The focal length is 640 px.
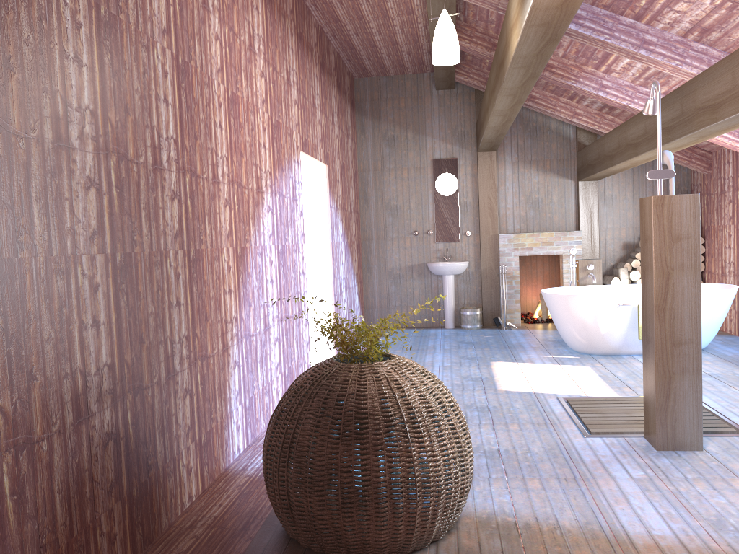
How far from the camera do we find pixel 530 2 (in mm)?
3262

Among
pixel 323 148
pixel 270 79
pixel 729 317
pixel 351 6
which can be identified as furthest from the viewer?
pixel 729 317

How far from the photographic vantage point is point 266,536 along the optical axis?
112 inches

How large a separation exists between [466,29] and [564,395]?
13.2 ft

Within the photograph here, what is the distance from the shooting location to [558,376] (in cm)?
573

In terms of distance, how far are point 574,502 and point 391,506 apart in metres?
1.06

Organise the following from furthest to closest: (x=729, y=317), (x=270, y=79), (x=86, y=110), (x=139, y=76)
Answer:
(x=729, y=317) > (x=270, y=79) > (x=139, y=76) > (x=86, y=110)

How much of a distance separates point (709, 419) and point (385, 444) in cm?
281

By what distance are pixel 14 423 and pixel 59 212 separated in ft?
2.40

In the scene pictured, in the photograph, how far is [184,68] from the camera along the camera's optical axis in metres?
3.37

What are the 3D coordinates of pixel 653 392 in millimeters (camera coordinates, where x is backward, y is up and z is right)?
(-3745, -674, 1662)

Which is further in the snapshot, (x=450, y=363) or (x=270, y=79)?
(x=450, y=363)

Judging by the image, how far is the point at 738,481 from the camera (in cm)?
323

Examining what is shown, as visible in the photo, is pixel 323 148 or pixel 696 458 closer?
pixel 696 458

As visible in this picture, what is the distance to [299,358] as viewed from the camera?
5.55 meters

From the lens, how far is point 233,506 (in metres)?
3.20

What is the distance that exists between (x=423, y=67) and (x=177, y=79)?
6071mm

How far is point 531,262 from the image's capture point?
10.2m

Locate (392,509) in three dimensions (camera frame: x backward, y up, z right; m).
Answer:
(-2.52, -0.92, 0.09)

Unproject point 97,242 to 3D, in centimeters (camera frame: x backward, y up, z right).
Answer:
(-249, 13, -106)

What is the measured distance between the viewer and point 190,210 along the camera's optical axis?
3.38 m

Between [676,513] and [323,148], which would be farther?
[323,148]

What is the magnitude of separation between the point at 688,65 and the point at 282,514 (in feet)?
15.3
